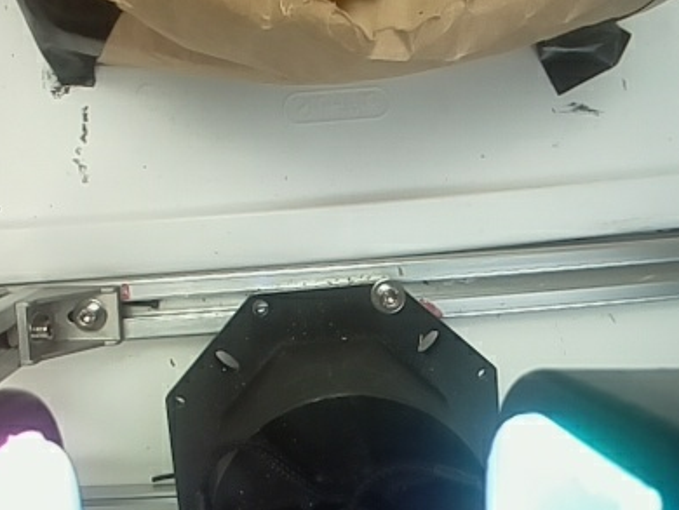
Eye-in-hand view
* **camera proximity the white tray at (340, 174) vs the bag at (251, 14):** the bag
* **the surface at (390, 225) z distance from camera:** 29.1 cm
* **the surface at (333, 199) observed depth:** 28.8 cm
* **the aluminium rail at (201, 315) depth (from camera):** 29.2 cm
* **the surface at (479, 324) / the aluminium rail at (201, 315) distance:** 14.2 cm
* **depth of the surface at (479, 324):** 30.3 cm
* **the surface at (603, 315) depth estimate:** 31.0 cm
